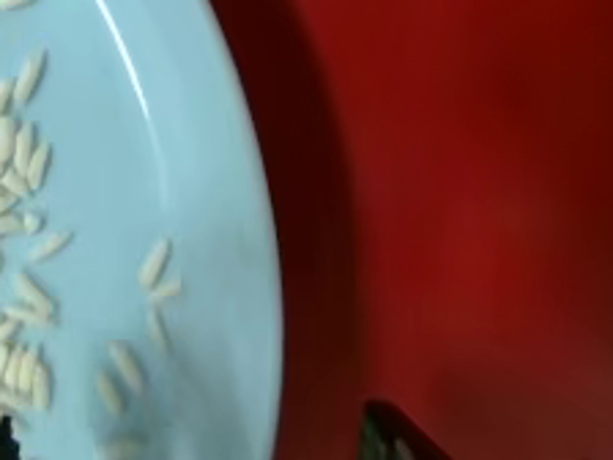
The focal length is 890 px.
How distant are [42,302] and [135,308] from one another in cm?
1.2

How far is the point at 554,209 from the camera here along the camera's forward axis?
0.12 metres

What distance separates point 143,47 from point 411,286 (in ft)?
0.15

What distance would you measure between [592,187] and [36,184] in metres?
0.07

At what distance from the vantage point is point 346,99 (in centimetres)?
11.0

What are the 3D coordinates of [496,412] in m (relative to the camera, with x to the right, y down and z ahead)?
(0.025, 0.024, 0.127)

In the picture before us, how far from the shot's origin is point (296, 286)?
0.389 ft

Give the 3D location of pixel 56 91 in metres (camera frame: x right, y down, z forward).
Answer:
(-0.031, -0.017, 0.105)

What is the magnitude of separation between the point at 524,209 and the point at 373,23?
1.20 inches

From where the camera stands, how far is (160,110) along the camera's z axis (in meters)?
0.11

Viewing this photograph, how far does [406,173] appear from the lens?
11.4 centimetres

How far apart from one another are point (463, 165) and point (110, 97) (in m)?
0.04

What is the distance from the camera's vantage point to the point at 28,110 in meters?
0.10

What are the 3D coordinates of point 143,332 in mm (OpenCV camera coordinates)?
(-22, 13, 117)

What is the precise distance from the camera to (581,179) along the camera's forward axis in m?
0.12

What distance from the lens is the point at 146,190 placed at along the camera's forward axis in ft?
0.36

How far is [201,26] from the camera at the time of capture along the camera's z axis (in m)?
0.10

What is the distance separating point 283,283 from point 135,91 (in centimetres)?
3.2
